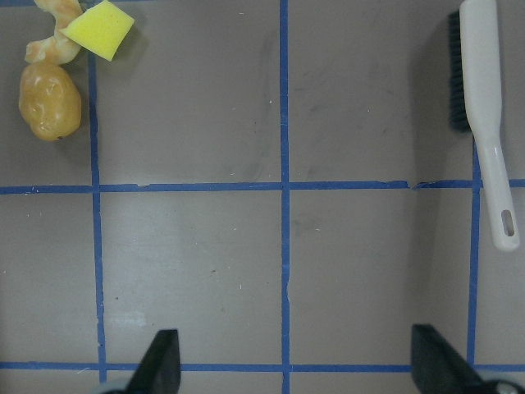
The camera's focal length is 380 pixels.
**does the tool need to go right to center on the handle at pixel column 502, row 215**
yes

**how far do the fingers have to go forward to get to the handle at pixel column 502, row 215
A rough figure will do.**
10 inches

